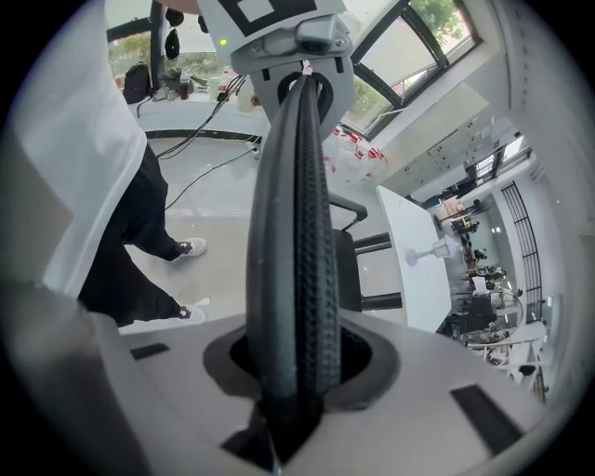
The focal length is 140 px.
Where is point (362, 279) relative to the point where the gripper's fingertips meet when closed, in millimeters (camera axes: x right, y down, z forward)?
(589, 372, 1189)

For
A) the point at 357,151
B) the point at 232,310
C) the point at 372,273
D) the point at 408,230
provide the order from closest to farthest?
the point at 408,230 < the point at 232,310 < the point at 357,151 < the point at 372,273

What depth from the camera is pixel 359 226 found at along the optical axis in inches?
60.69

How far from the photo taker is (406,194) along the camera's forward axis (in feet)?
6.533

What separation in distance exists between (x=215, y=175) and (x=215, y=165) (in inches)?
4.06

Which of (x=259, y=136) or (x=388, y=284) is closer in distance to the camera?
(x=259, y=136)

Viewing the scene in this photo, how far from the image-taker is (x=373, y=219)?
1.700 meters

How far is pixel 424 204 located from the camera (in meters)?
2.294

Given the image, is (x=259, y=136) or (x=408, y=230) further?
(x=259, y=136)

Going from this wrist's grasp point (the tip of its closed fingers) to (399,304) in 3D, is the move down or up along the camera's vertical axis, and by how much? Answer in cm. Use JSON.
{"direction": "down", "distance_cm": 27.5}

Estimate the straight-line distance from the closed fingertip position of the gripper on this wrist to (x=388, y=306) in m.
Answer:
0.735

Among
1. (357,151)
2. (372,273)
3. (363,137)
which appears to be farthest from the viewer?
(363,137)

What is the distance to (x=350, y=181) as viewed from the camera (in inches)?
57.13

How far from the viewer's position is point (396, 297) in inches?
23.29

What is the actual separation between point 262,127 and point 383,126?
62.38 inches

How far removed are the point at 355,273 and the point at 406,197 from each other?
86.69 inches

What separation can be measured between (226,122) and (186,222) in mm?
956

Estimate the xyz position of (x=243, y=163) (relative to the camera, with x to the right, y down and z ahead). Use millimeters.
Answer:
(-553, -675, 1143)

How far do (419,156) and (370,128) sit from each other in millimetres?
810

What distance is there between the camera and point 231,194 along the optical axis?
1.024 m

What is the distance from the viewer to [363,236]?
1514mm

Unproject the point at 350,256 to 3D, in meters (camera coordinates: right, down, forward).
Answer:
(0.262, 0.110, 0.760)

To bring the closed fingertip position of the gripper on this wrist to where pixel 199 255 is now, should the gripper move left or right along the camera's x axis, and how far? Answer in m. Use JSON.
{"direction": "left", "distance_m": 0.692}

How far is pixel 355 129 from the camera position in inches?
61.37

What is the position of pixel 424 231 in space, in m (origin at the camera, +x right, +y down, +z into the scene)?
(0.696, -0.032, 0.658)

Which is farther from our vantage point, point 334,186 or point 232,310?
point 334,186

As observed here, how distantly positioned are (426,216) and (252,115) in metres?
1.597
